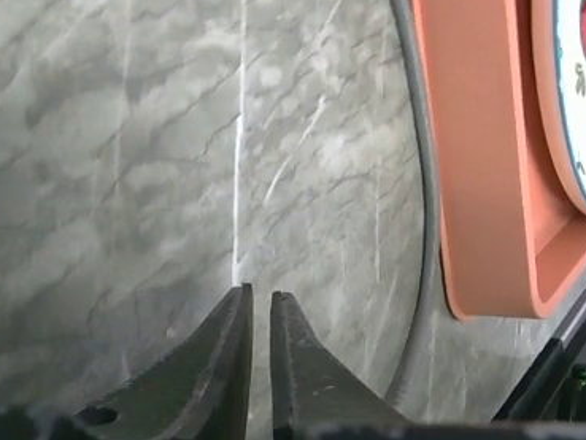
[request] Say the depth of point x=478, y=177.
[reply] 25.9 cm
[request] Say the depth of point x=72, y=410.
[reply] 14.7 cm
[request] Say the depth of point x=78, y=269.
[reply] 14.7 cm
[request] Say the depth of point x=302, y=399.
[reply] 8.2 cm
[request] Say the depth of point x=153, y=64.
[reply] 16.1 cm
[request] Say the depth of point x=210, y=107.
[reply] 17.6 cm
